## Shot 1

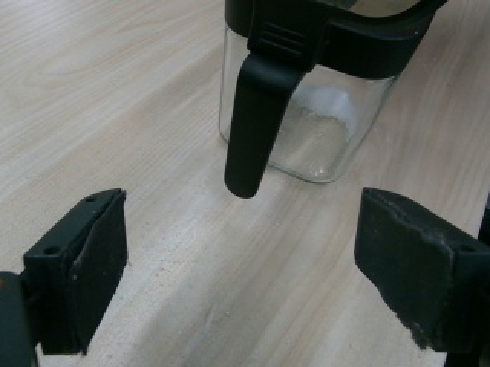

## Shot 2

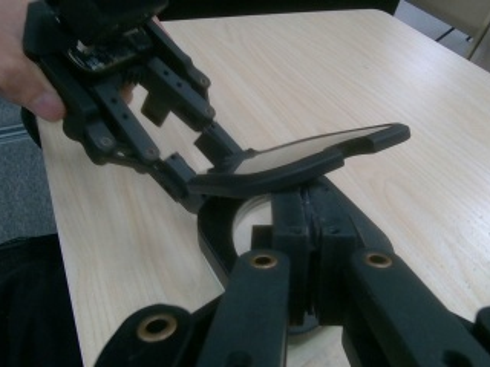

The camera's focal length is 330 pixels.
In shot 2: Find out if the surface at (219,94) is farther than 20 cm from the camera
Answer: yes
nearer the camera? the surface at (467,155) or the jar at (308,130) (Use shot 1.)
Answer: the jar at (308,130)
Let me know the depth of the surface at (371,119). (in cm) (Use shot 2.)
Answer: 36.3 cm
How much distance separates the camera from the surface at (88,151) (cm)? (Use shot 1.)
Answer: 17.3 cm
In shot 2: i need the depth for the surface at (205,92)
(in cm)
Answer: 22.0 cm
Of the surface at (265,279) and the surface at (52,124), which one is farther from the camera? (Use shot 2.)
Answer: the surface at (52,124)
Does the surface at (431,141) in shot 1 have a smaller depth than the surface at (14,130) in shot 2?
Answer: yes
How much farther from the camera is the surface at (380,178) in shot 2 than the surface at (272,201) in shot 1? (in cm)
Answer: 13.2 cm
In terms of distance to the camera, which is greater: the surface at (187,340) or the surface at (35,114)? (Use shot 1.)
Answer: the surface at (35,114)
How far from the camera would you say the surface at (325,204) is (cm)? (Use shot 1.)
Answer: 17.0 cm
